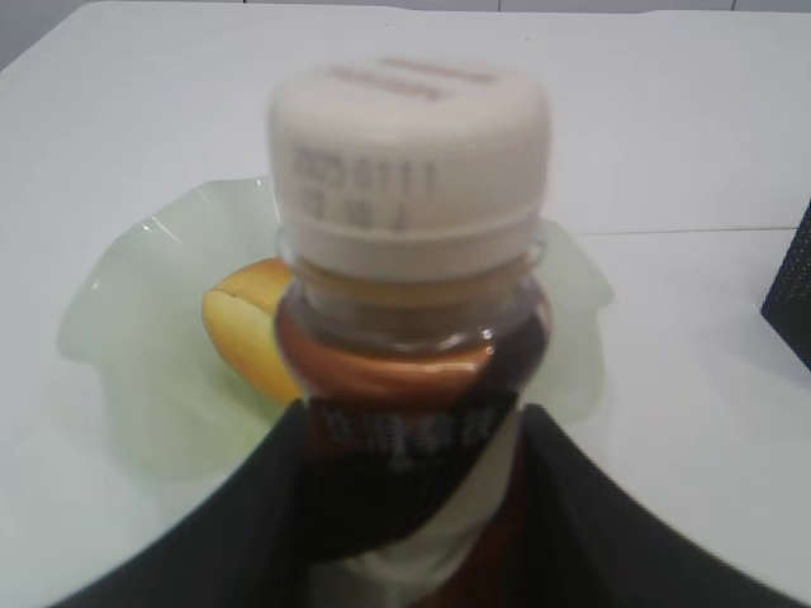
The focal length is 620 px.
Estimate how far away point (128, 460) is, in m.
0.251
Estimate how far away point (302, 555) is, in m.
0.094
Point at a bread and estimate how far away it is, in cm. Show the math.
Position in the image: (241, 304)
Edges: (244, 268), (253, 385)
Span in pixels = √((253 - 244)² + (385 - 268)²) = 117 px
Physical span ≈ 4.9 cm
Distance from the camera = focal length × physical span / span in pixels = 620 × 4.9 / 117 = 26.0 cm
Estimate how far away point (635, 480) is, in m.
0.254
